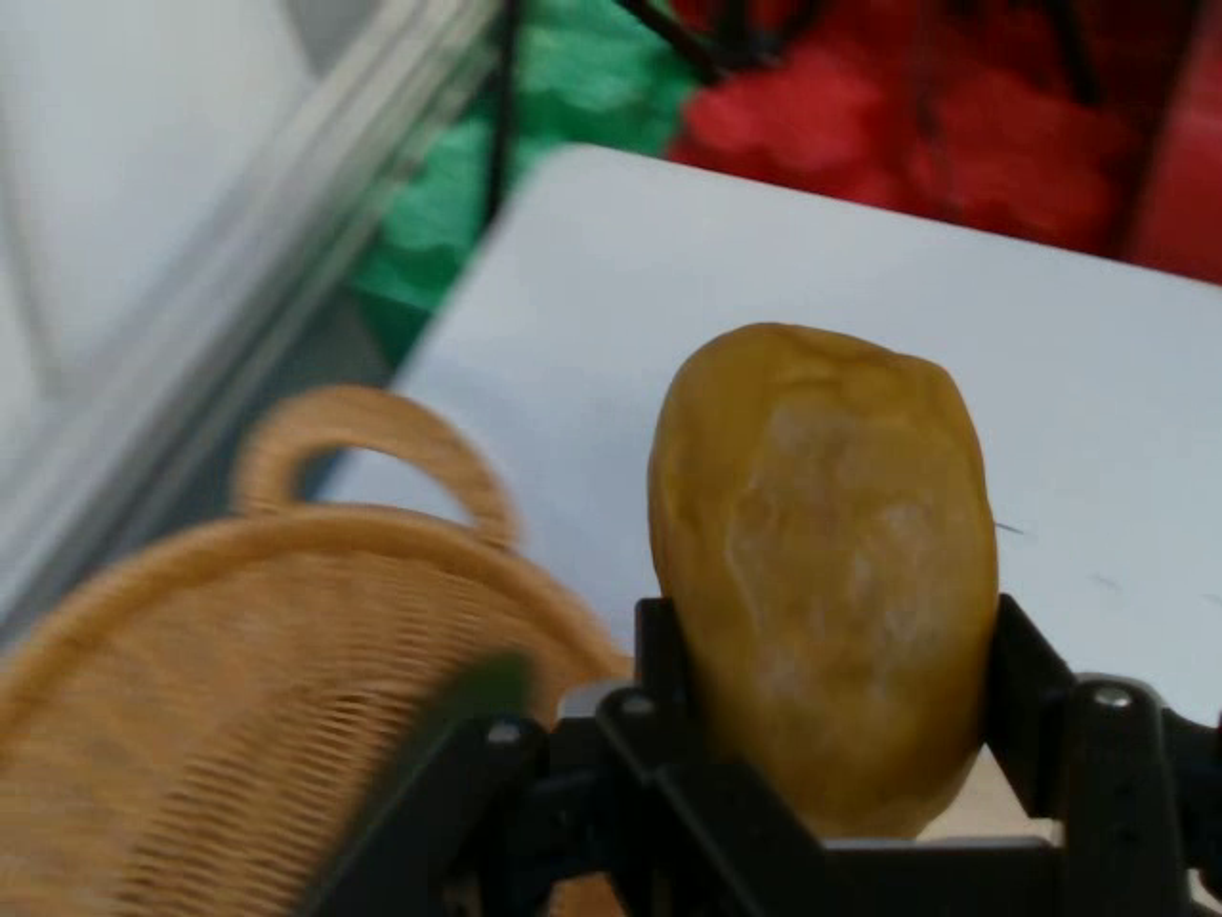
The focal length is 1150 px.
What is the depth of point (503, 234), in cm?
64.4
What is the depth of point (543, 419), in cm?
56.1
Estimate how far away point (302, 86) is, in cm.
73.2
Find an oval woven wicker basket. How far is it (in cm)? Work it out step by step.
Position in the image: (205, 707)
Endpoints: (148, 550), (344, 830)
Apparent span = √((344 − 148)² + (830 − 550)²) = 342 px
True span ≈ 12.7 cm
Depth = focal length × true span ÷ apparent span = 1150 × 12.7 ÷ 342 = 42.7 cm
